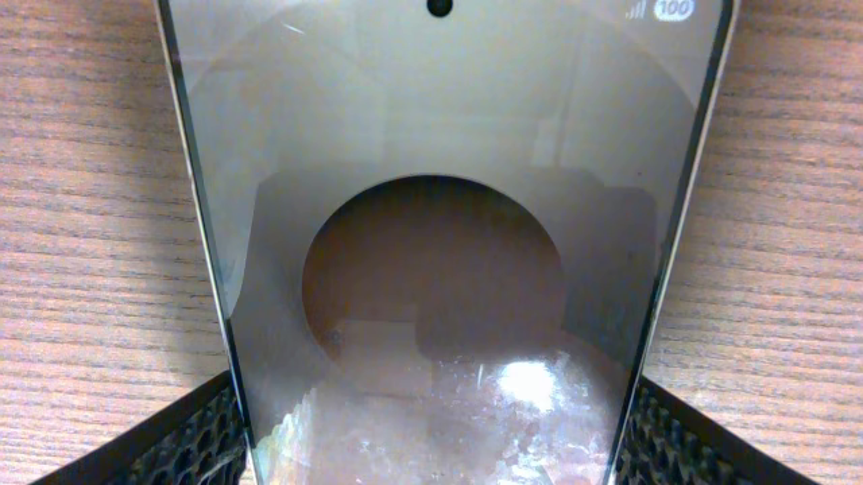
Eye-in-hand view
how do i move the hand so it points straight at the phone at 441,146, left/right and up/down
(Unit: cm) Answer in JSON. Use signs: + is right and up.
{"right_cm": 0.2, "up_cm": 5.6}
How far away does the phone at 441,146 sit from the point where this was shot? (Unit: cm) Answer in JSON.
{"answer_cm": 6.7}
